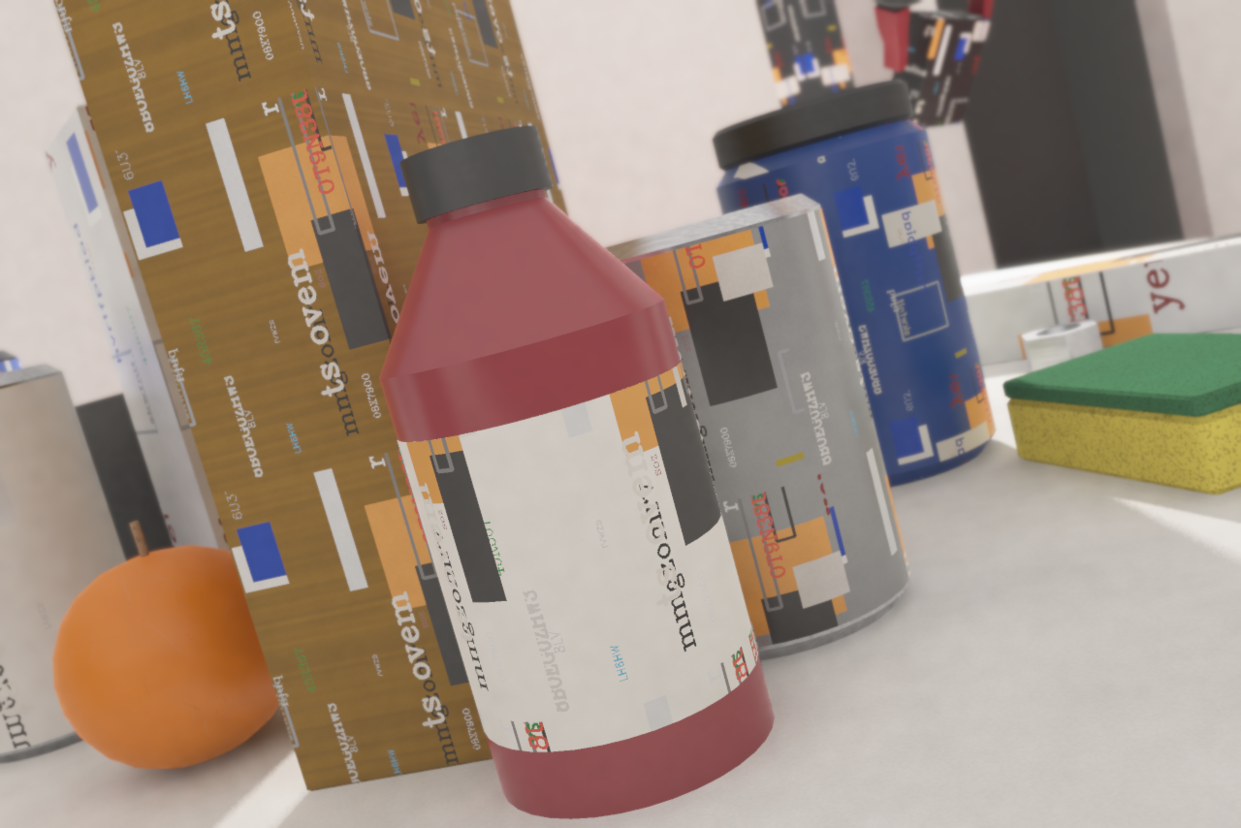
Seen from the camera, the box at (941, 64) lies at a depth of nine hundred twenty-two millimetres.
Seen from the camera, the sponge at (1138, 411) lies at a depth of three hundred sixty-four millimetres.
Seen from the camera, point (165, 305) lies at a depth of two hundred eighty-nine millimetres.
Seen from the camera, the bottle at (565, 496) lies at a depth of two hundred forty millimetres.
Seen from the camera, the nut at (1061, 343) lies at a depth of five hundred sixty-seven millimetres.
